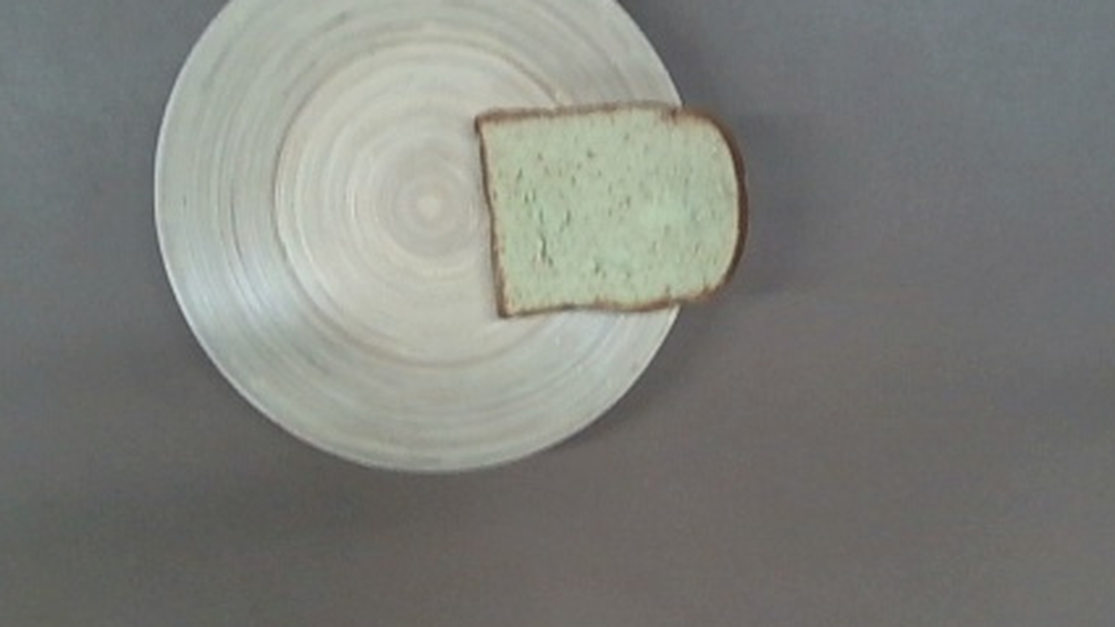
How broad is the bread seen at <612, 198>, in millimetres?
139 mm
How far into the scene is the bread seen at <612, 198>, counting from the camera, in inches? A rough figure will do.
21 in
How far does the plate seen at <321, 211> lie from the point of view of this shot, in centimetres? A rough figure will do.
59 cm
